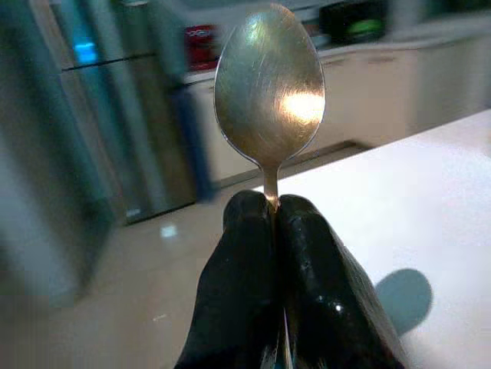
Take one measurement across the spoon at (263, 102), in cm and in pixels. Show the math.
Physical size ≈ 4.1 cm
Edges: (216, 78), (316, 130)
Size in the image = √((316 - 216)² + (130 - 78)²) = 113 px
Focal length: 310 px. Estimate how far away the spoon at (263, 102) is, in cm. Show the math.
Depth = focal length · physical size / size in the image = 310 · 4.1 / 113 = 11.2 cm
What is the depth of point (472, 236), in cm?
26.4
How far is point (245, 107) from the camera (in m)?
0.11
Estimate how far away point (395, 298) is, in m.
0.22
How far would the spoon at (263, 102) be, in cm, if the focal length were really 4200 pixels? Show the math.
Depth = focal length · physical size / size in the image = 4200 · 4.1 / 113 = 152.4 cm
